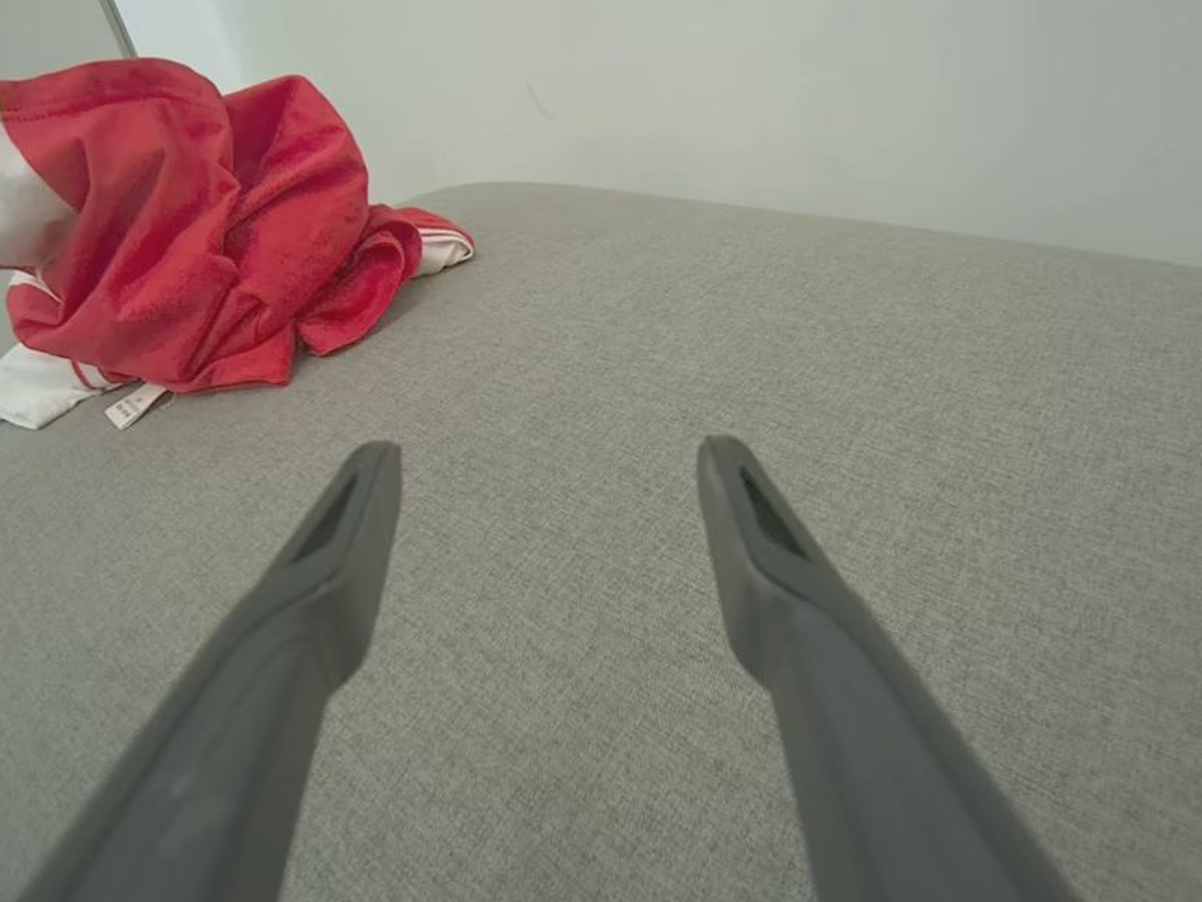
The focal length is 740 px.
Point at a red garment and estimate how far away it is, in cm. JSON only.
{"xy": [169, 198], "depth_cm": 31.5}
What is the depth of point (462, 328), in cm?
34.5
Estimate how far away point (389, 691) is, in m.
0.203
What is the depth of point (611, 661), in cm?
19.2
